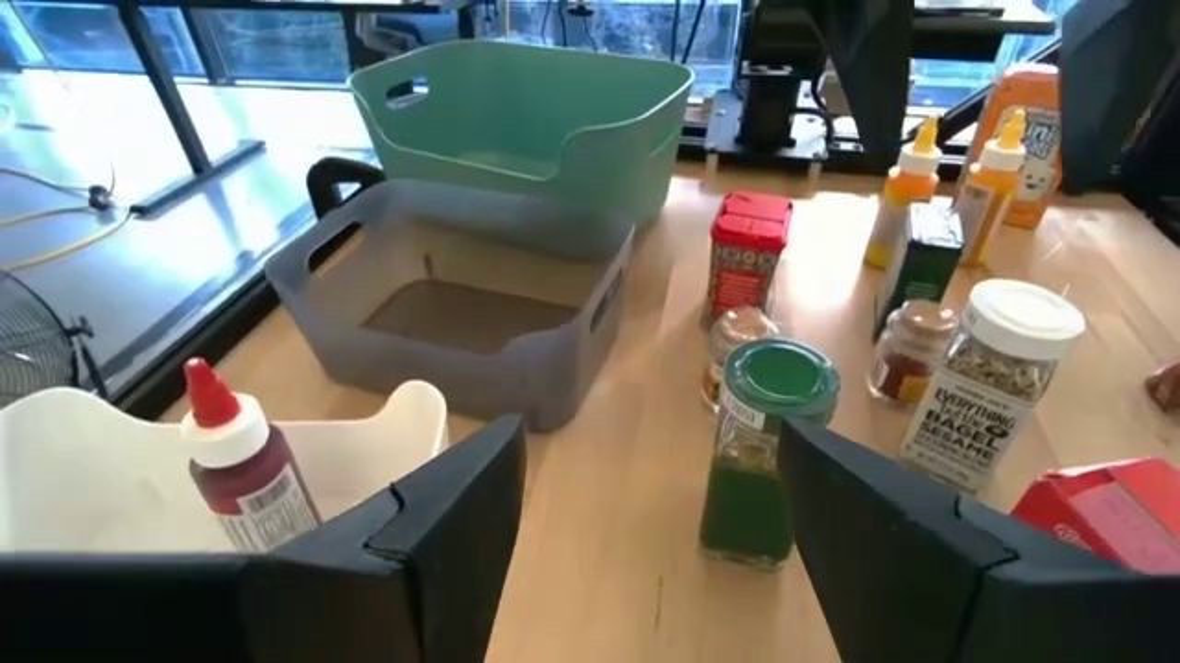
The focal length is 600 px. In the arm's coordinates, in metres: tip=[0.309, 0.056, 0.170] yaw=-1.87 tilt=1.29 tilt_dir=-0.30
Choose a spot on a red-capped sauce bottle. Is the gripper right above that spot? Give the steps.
Red-capped sauce bottle: pixel (235, 466)
Where the gripper would land: below the picture
Error right in the picture ≈ -0.147 m
Error up in the picture ≈ 0.076 m
Picture right, in the arm's axes = (cos(yaw), sin(yaw)) = (cos(-1.87), sin(-1.87)) = (-0.295, -0.956)
Picture up, in the arm's axes = (-sin(yaw), cos(yaw)) = (0.956, -0.295)
Move = error right · picture right + error up · picture up = -0.147 · (-0.295, -0.956) + 0.076 · (0.956, -0.295) = (0.116, 0.118) m
New position = tip + move = (0.309, 0.056) + (0.116, 0.118) = (0.425, 0.174) m
Length of the move = √(0.116² + 0.118²) = 0.165 m
Lined up (within 0.02 m)? 0.165 ≥ 0.02, so no
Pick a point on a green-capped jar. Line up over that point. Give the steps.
Green-capped jar: pixel (760, 448)
Where the gripper would land: below the picture
Error right in the picture ≈ 0.054 m
Error up in the picture ≈ 0.084 m
Picture right, in the arm's axes = (cos(yaw), sin(yaw)) = (cos(-1.87), sin(-1.87)) = (-0.295, -0.956)
Picture up, in the arm's axes = (-sin(yaw), cos(yaw)) = (0.956, -0.295)
Move = error right · picture right + error up · picture up = 0.054 · (-0.295, -0.956) + 0.084 · (0.956, -0.295) = (0.064, -0.076) m
New position = tip + move = (0.309, 0.056) + (0.064, -0.076) = (0.373, -0.020) m
Length of the move = √(0.064² + (-0.076)²) = 0.099 m
Lined up before the move (within 0.02 m)? 0.099 ≥ 0.02, so no
